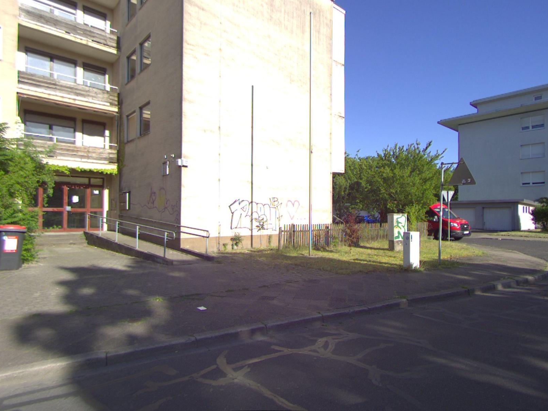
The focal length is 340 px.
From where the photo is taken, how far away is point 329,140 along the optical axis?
1743 centimetres

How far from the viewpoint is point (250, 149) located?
13.9 metres

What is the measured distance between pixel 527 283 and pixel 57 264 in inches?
472

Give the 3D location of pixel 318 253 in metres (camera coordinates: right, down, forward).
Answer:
(1.51, 1.60, 11.60)

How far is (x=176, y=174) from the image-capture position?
11883 millimetres

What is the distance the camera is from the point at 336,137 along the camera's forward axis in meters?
18.1

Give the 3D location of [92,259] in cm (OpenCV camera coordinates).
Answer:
(-536, 154, 988)

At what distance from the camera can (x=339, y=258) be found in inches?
407

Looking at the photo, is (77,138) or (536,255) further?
(77,138)

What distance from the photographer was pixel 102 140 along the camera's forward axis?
57.3 feet

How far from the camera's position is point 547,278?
29.0 feet

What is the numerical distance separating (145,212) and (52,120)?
711 centimetres

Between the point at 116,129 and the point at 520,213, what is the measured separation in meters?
34.8

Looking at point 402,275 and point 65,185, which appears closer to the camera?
point 402,275

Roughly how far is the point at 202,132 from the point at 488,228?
93.8 feet

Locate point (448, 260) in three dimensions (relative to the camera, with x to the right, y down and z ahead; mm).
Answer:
(5295, 1595, 10308)

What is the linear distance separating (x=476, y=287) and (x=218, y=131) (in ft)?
31.4

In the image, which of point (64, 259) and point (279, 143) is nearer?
point (64, 259)

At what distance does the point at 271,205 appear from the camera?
14610mm

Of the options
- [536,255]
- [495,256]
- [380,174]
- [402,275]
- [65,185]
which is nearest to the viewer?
[402,275]

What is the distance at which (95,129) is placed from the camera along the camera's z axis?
17311mm

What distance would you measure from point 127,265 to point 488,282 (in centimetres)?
903

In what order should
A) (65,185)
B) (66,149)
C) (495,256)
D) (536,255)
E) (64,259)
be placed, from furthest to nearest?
(65,185), (66,149), (536,255), (495,256), (64,259)
